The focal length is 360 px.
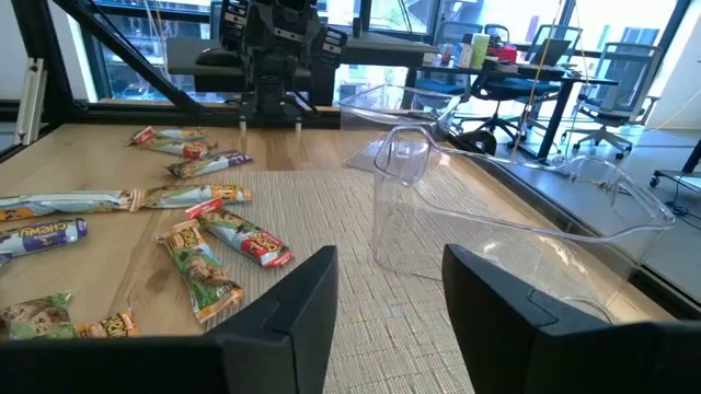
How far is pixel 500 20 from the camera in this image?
11.061ft

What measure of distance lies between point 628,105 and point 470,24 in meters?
1.724

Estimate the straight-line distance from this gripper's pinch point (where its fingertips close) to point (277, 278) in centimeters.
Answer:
24.6

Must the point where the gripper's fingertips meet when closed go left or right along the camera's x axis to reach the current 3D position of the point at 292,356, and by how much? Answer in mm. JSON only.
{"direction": "left", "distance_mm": 21}

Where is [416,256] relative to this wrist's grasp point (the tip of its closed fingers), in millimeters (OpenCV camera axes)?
(55, 46, 277)

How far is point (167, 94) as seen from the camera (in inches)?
26.14

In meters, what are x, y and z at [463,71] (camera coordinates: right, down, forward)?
(0.730, -0.859, 2.409)

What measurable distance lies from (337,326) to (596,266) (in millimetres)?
306

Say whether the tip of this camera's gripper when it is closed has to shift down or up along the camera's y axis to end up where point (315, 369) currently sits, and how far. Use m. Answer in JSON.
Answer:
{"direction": "down", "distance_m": 0.019}

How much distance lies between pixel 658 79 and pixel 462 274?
16.333ft

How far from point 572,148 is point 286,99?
11.382ft

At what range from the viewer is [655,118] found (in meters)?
3.797

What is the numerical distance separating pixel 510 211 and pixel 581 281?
0.486ft

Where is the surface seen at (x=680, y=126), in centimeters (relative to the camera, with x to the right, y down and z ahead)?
(348.5, -76.8, 378.2)

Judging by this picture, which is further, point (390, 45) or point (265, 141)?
point (390, 45)

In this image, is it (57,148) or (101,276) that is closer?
(101,276)

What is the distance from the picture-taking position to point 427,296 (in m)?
0.335

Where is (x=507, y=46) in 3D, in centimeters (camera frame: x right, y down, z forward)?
(111.4, -111.6, 260.2)

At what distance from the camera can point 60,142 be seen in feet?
1.801

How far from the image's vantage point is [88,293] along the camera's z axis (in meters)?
0.294

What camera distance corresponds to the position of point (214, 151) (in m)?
0.583

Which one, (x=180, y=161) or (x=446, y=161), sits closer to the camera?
(x=180, y=161)

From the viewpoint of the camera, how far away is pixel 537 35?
11.060ft

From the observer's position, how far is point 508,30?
10.829 feet

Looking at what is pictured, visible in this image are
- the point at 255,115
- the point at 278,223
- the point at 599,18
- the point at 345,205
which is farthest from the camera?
the point at 599,18

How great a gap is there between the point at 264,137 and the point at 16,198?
36.3 cm

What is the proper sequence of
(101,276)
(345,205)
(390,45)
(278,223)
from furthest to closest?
1. (390,45)
2. (345,205)
3. (278,223)
4. (101,276)
